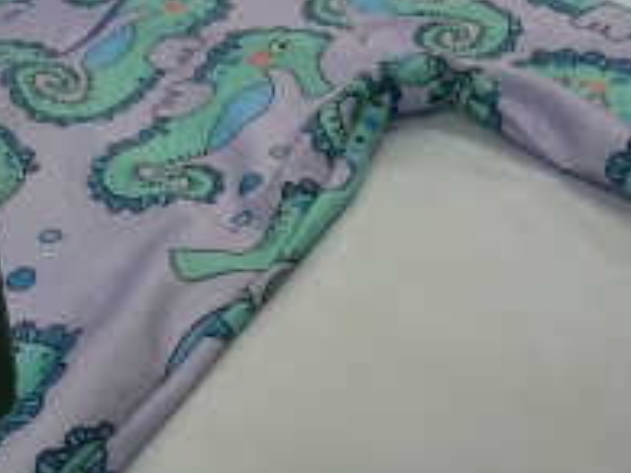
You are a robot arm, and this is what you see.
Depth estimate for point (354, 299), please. 17.8 cm.
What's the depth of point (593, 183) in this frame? 20.7 cm.
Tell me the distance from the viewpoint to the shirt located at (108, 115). 25.1 cm.
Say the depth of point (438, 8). 29.3 cm.
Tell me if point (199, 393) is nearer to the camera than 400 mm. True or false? True.
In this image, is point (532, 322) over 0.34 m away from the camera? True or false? False.
